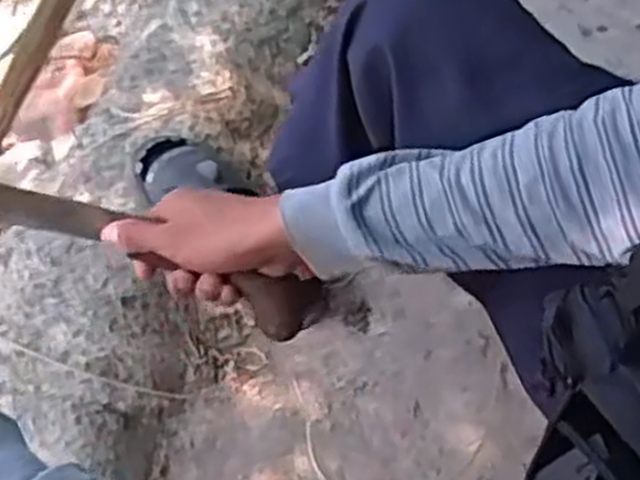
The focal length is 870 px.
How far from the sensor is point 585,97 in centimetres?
53.2

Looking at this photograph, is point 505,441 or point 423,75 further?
point 505,441

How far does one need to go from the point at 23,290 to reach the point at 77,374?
5.89 inches

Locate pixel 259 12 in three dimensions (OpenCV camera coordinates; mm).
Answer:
(-91, -349, 1350)

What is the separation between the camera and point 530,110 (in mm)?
554

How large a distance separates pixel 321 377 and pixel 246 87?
0.469 m

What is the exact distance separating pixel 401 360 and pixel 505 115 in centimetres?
52.1

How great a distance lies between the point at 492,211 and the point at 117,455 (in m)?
0.573

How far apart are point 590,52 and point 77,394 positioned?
0.933 meters

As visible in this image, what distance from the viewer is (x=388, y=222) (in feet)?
1.799

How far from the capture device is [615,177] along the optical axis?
498 millimetres

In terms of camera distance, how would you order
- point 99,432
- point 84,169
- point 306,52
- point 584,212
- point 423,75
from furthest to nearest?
1. point 306,52
2. point 84,169
3. point 99,432
4. point 423,75
5. point 584,212

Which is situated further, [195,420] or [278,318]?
[195,420]

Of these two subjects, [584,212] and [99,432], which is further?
[99,432]

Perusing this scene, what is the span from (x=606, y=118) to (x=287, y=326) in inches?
10.77

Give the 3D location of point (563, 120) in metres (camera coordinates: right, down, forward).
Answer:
(0.148, -0.072, 0.519)

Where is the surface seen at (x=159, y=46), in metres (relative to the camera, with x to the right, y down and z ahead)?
(-0.233, -0.282, 1.294)

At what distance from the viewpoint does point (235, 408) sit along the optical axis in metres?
1.008

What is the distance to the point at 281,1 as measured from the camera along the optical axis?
1381 millimetres

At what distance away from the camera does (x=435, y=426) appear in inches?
38.19

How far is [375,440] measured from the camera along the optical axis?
3.180ft

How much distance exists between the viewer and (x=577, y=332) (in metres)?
0.465

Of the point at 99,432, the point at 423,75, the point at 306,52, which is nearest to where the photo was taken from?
the point at 423,75
